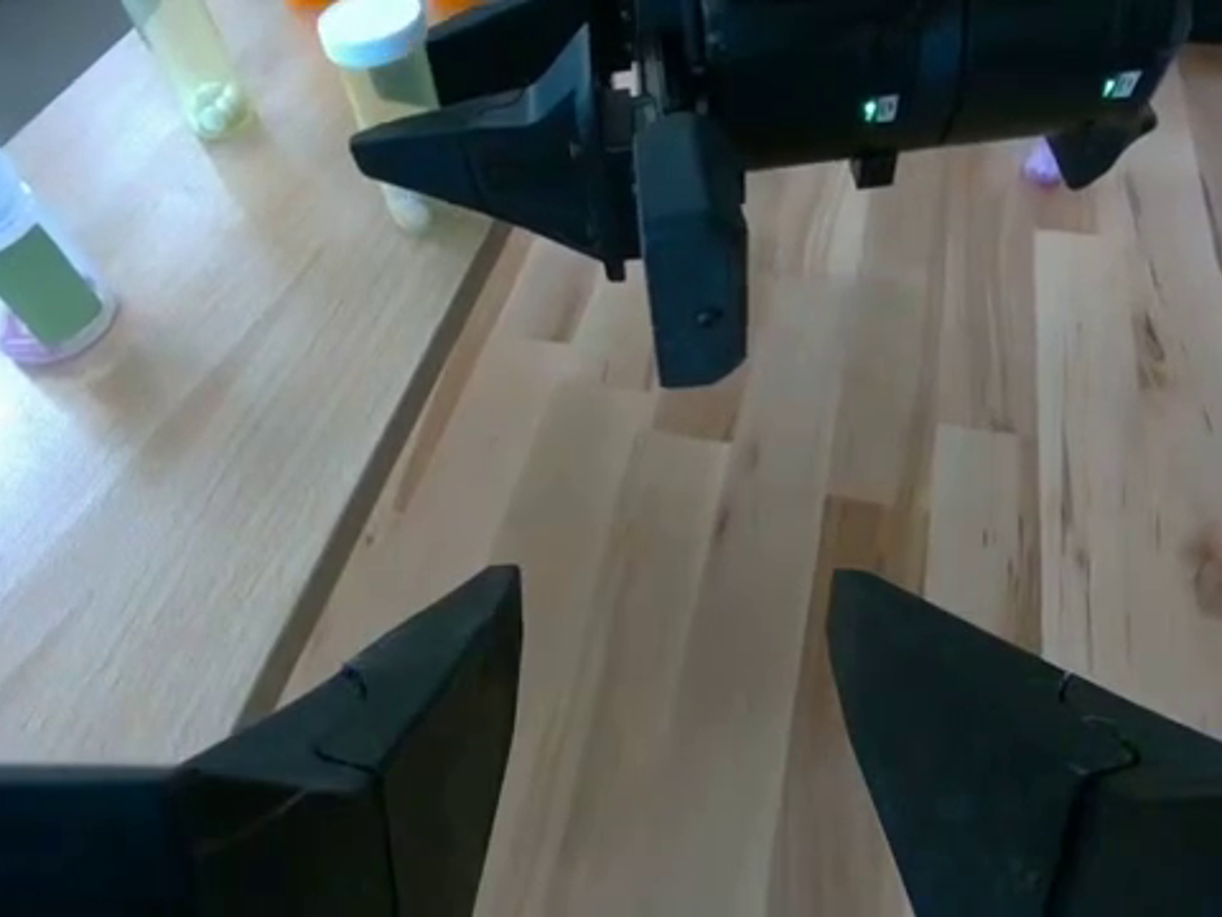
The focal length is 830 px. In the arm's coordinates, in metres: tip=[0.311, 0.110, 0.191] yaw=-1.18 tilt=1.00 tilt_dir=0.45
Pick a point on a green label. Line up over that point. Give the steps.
Green label: at (31, 276)
Going straight down, the gripper lands at: (703, 894)
Offset right in the image: about -0.163 m
Offset up in the image: about 0.114 m
Image right, in the arm's axes = (cos(yaw), sin(yaw)) = (cos(-1.18), sin(-1.18)) = (0.381, -0.925)
Image up, in the arm's axes = (-sin(yaw), cos(yaw)) = (0.925, 0.381)
Move = offset right * image right + offset up * image up = -0.163 * (0.381, -0.925) + 0.114 * (0.925, 0.381) = (0.043, 0.194) m
Goal = tip + move = (0.311, 0.110) + (0.043, 0.194) = (0.354, 0.304) m
Length of the move = sqrt(0.043^2 + 0.194^2) = 0.199 m
Lined up before the move (within 0.02 m)? 0.199 >= 0.02, so no
